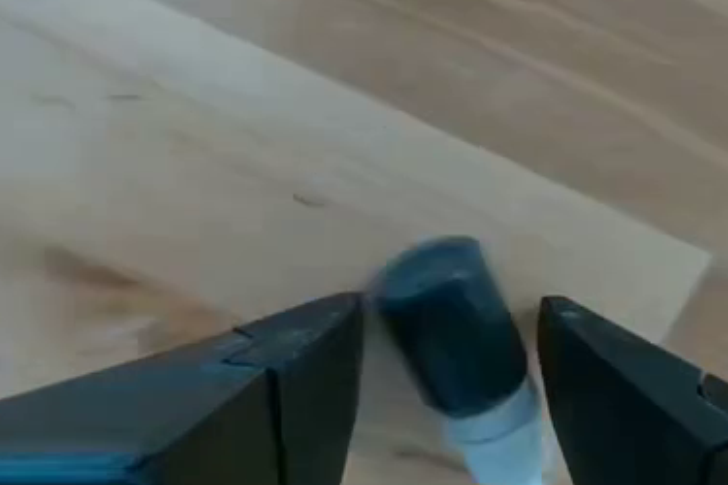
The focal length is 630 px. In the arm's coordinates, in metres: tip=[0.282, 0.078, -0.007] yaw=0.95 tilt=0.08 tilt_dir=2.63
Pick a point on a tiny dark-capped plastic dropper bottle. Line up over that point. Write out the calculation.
Tiny dark-capped plastic dropper bottle: pixel (461, 363)
Going straight down, the gripper lands at: (457, 321)
Error right in the picture: about 0.001 m
Error up in the picture: about -0.008 m
Picture right, in the arm's axes = (cos(yaw), sin(yaw)) = (cos(0.95), sin(0.95)) = (0.582, 0.813)
Picture up, in the arm's axes = (-sin(yaw), cos(yaw)) = (-0.813, 0.582)
Move = error right * picture right + error up * picture up = 0.001 * (0.582, 0.813) + (-0.008) * (-0.813, 0.582) = (0.007, -0.004) m
New position = tip + move = (0.282, 0.078) + (0.007, -0.004) = (0.289, 0.074) m
Distance to move = sqrt(0.007^2 + (-0.004)^2) = 0.008 m
Lined up before moving (within 0.02 m)? 0.008 < 0.02, so yes
